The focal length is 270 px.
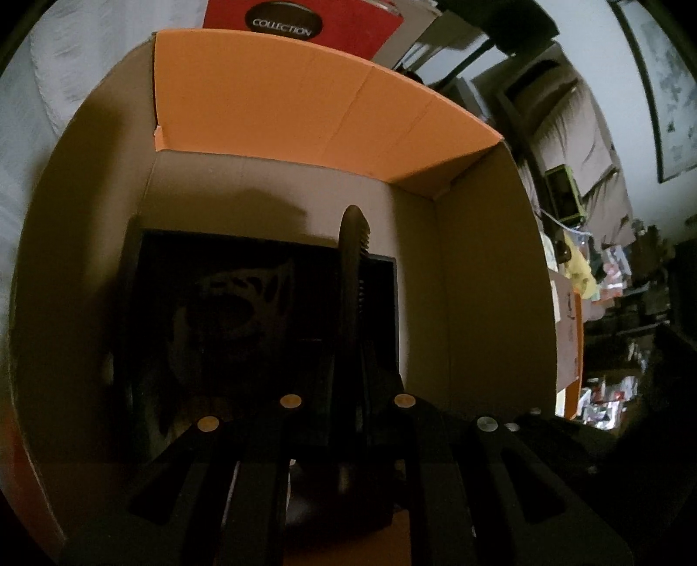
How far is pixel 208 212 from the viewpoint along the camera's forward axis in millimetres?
144

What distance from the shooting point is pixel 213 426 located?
0.211ft

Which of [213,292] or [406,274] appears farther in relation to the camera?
[406,274]

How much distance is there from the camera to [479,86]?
2.426 feet

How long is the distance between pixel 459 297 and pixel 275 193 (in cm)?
15.9

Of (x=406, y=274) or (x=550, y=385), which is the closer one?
(x=550, y=385)

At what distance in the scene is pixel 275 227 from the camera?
16.2cm

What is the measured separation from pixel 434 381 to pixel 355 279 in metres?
0.128

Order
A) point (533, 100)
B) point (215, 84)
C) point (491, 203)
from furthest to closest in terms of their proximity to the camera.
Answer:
point (533, 100) → point (491, 203) → point (215, 84)

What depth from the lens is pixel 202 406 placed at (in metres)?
0.105

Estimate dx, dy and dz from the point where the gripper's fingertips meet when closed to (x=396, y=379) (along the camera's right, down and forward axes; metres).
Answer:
(0.018, 0.001, -0.038)

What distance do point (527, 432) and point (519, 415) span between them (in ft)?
0.155

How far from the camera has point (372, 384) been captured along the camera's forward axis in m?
0.088

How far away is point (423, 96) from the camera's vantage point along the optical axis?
123 millimetres

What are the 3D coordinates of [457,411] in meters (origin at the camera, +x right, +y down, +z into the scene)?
(0.091, 0.106, 0.187)

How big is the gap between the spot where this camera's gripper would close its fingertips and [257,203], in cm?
10.4

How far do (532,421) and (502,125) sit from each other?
90.8 centimetres

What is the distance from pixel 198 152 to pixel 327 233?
10.7 centimetres

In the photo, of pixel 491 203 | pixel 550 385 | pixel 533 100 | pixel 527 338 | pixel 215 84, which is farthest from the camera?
pixel 533 100

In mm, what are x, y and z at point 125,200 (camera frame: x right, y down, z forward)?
(-118, -43, 103)

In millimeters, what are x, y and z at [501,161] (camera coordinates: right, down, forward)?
(114, -87, 159)

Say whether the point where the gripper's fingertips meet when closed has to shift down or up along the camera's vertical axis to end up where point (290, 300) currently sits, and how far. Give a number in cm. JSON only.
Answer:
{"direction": "up", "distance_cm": 2.5}

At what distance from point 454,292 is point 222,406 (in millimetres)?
185

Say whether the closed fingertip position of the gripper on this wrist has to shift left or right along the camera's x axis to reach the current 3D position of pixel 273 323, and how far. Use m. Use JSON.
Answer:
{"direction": "left", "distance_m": 0.036}

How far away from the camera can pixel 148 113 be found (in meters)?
0.098

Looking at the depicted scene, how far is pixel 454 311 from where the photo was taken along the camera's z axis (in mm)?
206

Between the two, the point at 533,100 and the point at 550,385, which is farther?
the point at 533,100
